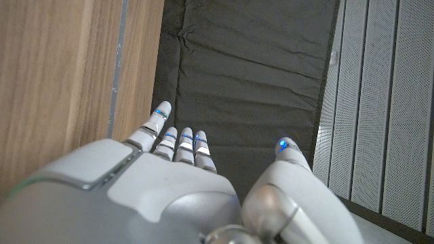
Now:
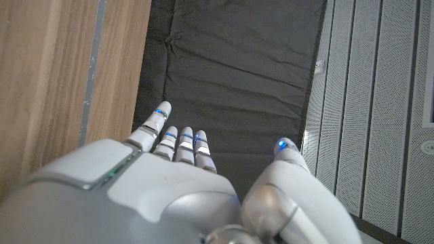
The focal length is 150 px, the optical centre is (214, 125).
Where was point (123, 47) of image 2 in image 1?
[143, 38]
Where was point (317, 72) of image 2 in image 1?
[331, 63]
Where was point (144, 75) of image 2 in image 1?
[158, 70]
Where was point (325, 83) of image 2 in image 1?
[338, 77]
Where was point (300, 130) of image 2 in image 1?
[315, 122]
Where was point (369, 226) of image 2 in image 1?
[388, 222]
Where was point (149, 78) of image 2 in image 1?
[163, 73]
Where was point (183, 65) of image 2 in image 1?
[196, 59]
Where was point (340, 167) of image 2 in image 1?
[356, 163]
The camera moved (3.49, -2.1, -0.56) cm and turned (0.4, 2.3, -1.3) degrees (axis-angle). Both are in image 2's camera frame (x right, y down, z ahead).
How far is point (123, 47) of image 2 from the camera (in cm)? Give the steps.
In image 1: (143, 38)
Lens distortion: small, but non-square pixels can throw off triangulation
Estimated depth ≈ 33.7 cm
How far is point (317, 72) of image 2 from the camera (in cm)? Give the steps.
In image 1: (331, 63)
Lens distortion: small, but non-square pixels can throw off triangulation
Estimated depth ≈ 160.7 cm
